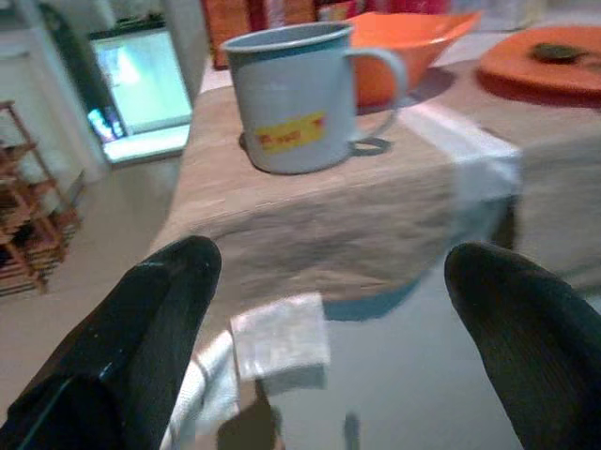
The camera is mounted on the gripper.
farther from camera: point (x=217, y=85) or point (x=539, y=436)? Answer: Point (x=217, y=85) is the more distant one.
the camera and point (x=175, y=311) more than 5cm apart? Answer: yes
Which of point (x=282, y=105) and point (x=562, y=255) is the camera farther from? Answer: Point (x=562, y=255) is further.
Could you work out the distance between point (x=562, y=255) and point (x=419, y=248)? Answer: About 13.1cm, straight-line.
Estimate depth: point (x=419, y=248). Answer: Maybe 26.9cm.
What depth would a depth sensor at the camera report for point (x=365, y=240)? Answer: Maybe 25.4cm.
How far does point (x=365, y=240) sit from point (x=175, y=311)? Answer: approx 19.2cm
